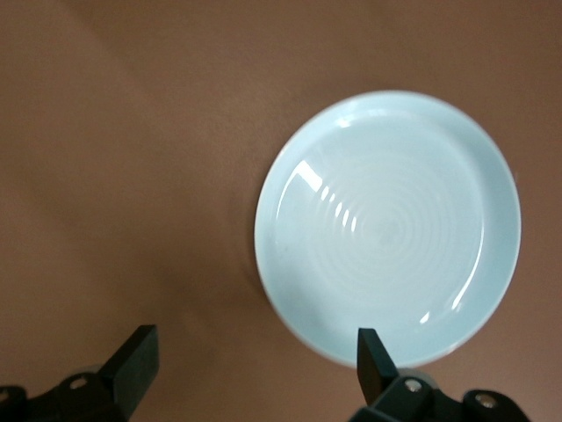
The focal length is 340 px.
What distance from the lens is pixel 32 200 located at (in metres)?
0.22

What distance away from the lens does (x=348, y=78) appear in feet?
0.77

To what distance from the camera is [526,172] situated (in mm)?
252

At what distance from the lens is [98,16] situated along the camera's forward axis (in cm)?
21.6

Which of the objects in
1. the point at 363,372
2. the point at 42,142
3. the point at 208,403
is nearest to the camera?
the point at 363,372

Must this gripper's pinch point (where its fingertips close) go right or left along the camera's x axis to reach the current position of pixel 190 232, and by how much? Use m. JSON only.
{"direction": "left", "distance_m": 0.051}

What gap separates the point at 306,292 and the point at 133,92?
6.93 inches

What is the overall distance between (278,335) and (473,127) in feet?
0.65

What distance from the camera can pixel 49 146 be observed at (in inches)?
8.56

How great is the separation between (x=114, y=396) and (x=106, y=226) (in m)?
0.14

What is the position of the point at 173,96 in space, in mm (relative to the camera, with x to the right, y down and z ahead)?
(-72, -77, 223)

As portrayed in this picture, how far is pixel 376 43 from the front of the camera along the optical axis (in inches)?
9.25

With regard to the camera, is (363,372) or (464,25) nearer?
(363,372)

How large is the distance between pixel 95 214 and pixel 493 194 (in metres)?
0.28

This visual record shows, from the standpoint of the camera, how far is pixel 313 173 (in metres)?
0.23

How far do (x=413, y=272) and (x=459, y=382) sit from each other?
9.7cm

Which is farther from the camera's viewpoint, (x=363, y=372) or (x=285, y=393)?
(x=285, y=393)

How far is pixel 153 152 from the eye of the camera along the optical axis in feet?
0.73

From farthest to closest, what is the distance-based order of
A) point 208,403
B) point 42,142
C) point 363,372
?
1. point 208,403
2. point 42,142
3. point 363,372

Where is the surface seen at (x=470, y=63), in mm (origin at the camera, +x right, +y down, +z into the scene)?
(135, -107, 242)

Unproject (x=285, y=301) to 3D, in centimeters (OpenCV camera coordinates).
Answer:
(0.2, 6.0, 22.9)

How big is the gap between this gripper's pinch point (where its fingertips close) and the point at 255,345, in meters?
0.08

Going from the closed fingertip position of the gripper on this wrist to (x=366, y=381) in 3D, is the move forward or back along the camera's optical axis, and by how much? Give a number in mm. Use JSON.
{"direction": "back", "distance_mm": 34}

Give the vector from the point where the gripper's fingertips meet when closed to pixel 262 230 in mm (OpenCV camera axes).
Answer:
(-2, -48, 61)

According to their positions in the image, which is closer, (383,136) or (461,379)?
(383,136)

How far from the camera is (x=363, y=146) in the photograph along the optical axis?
9.20 inches

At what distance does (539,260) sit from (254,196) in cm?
22.2
